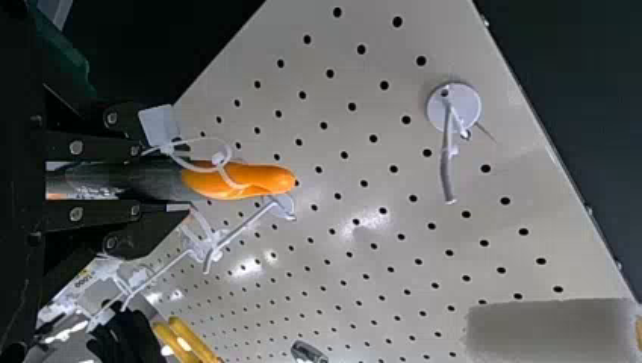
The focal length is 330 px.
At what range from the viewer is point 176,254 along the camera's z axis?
17.28 inches

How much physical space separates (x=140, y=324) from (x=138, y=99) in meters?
0.322

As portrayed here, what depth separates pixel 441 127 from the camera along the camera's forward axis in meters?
0.224

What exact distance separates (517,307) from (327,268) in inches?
7.51

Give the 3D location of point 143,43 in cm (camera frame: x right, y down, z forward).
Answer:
(-17.7, -13.7, 32.3)

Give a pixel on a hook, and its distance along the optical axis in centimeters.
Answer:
(445, 162), 14.9 centimeters

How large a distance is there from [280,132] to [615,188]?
0.834ft

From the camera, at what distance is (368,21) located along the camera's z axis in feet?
0.705

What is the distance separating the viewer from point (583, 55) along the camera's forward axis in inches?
8.01

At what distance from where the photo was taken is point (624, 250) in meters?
0.248

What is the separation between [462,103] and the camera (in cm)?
21.3

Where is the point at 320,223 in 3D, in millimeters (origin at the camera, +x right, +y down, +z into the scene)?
(-1, 41, 314)

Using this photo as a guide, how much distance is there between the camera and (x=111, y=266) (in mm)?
337

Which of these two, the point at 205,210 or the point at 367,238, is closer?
the point at 367,238

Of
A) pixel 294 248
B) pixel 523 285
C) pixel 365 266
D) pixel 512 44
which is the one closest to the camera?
pixel 512 44

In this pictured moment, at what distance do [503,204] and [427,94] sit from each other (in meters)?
0.098

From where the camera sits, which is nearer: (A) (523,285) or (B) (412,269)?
(A) (523,285)

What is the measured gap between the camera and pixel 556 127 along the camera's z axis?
0.228 meters
